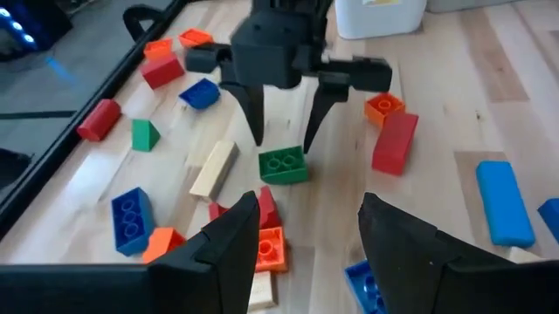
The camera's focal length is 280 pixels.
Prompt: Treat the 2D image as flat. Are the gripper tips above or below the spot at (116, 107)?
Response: below

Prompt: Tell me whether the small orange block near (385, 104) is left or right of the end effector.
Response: right

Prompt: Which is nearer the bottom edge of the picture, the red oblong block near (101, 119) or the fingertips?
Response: the fingertips

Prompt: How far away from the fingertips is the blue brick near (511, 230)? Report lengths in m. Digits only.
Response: 0.204

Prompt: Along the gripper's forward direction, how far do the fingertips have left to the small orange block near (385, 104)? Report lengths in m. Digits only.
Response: 0.226

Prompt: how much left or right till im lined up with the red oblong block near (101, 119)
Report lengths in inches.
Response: left: 10.5

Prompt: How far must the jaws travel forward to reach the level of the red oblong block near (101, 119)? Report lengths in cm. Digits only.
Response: 29.6

